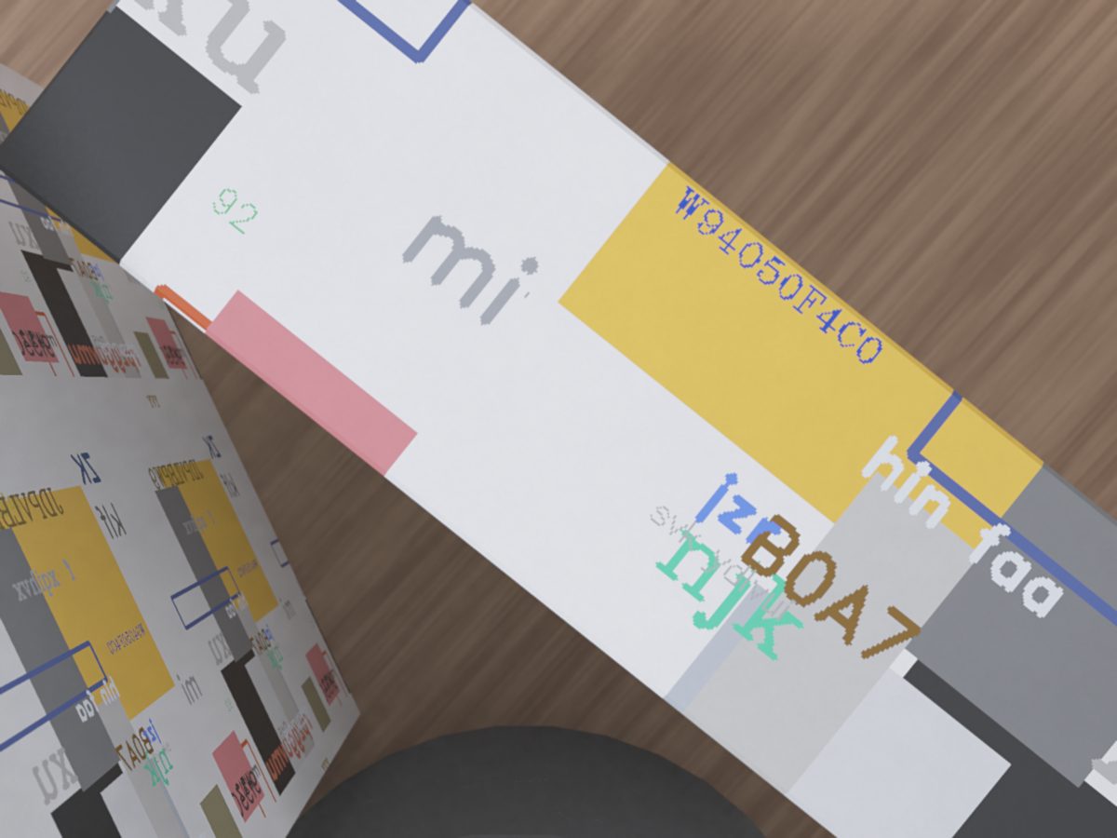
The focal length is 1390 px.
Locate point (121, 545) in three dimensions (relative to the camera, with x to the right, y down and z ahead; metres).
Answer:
(-0.077, 0.022, 0.245)

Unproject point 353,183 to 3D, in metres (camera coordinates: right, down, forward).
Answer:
(-0.029, -0.033, 0.194)

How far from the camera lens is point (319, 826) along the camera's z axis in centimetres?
31.4

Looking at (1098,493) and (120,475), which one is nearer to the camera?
(120,475)

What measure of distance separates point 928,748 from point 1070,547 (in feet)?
0.113

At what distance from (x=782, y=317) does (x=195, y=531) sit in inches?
5.87

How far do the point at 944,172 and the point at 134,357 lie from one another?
8.04 inches

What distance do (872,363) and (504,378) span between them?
0.169ft

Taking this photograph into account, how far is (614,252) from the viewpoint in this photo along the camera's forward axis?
19.4cm

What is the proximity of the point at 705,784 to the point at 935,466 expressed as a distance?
181 mm

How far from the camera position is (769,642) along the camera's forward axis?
0.195 metres

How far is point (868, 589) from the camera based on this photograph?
19.5 centimetres

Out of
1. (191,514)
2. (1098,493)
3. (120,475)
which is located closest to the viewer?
(120,475)

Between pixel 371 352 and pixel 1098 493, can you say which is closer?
pixel 371 352

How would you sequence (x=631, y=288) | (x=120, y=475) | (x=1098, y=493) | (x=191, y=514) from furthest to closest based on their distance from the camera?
(x=1098, y=493) → (x=191, y=514) → (x=120, y=475) → (x=631, y=288)

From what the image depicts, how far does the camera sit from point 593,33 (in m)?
0.354

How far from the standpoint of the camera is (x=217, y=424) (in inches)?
13.75

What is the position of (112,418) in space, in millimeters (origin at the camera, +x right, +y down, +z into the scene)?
(-87, 0, 271)

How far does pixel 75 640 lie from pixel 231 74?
0.285ft

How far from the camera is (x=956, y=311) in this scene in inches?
13.99

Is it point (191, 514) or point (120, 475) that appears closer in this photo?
point (120, 475)

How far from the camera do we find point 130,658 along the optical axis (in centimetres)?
22.6

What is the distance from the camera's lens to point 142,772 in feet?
0.689
